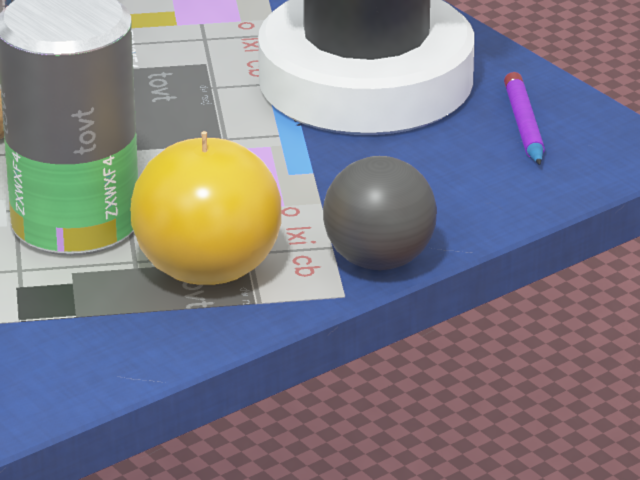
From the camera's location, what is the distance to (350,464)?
219.4cm

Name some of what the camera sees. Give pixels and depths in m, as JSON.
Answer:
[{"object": "ball", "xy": [379, 213], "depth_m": 1.292}, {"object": "can", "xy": [69, 123], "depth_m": 1.294}]

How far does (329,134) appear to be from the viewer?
4.736 feet

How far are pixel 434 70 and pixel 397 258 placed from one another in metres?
0.165

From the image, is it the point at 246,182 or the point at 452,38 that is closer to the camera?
the point at 246,182

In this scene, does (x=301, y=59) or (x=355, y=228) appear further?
(x=301, y=59)

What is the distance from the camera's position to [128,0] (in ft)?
5.172

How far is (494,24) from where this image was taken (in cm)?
284.9

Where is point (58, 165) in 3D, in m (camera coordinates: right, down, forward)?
(-0.129, -0.037, 1.307)

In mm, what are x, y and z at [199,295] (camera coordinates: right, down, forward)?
(-59, 27, 1310)

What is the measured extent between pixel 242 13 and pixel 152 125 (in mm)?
139

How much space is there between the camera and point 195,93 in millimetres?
1481

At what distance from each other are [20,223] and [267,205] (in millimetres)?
135

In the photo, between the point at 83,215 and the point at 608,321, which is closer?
the point at 83,215

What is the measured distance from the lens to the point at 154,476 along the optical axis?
2.180m

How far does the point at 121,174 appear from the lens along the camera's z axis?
1325 millimetres

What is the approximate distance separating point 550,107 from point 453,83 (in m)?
0.060

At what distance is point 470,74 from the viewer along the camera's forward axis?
1466mm
